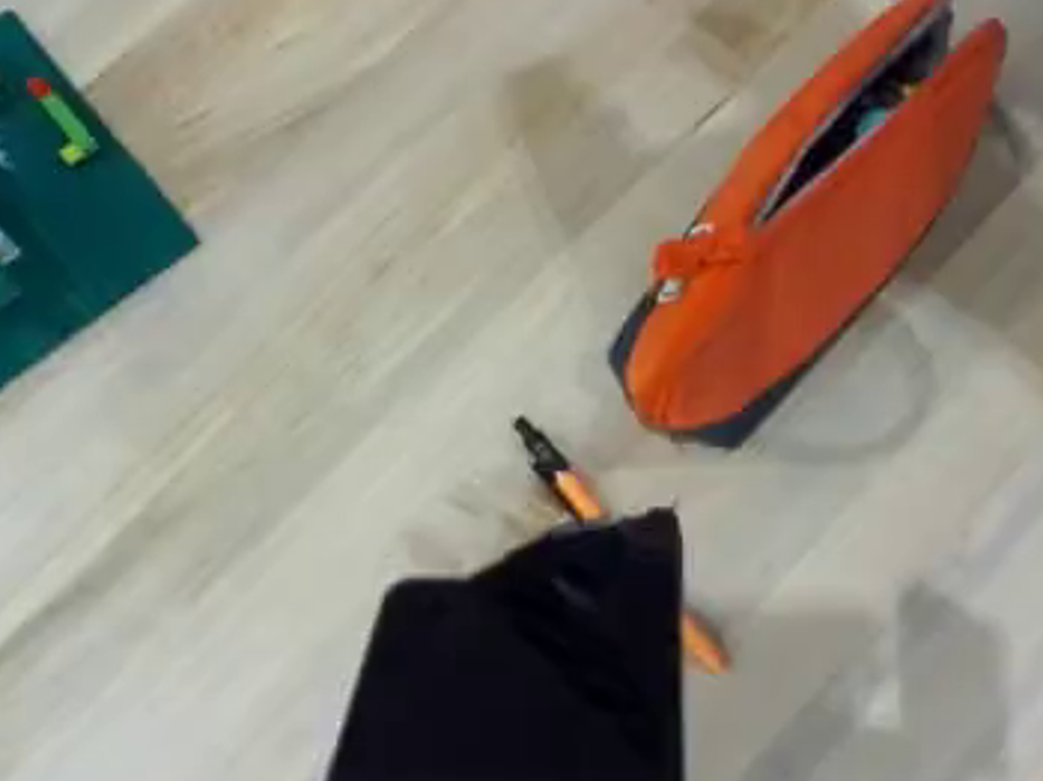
Operator: Measure the width of the bag at (815,210) from the image. A rough figure will do.
Robot: Around 0.09 m
Operator: length the bag at (815,210) please
A rough figure will do.
Robot: Around 0.22 m
Operator: Depth estimate for the bag at (815,210), please. A rough figure will do.
Robot: Around 0.43 m
